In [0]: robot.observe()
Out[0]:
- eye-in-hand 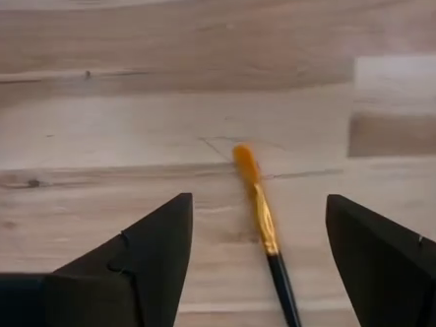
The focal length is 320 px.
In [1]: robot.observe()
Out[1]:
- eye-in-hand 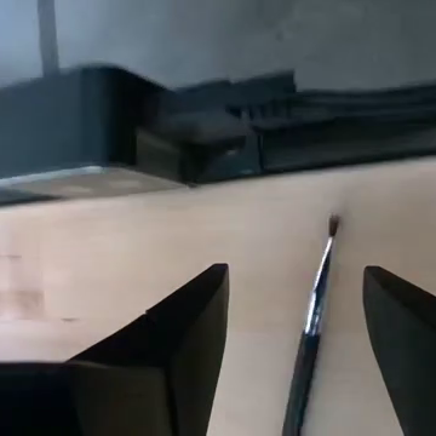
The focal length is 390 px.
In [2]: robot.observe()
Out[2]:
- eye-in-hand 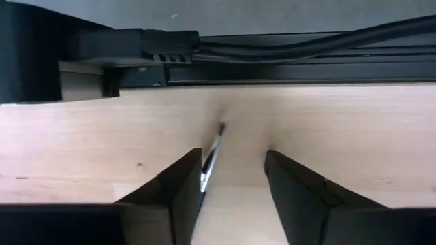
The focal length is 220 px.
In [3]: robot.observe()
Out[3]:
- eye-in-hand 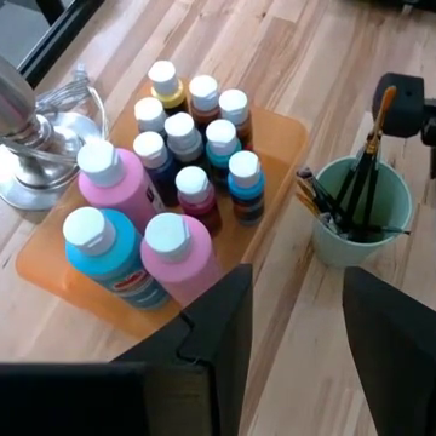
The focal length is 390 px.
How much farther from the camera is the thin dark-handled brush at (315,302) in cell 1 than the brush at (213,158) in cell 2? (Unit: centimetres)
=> 2.7 cm
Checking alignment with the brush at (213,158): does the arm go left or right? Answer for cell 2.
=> left
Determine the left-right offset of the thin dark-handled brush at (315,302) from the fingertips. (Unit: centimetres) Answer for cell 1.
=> right 0.6 cm
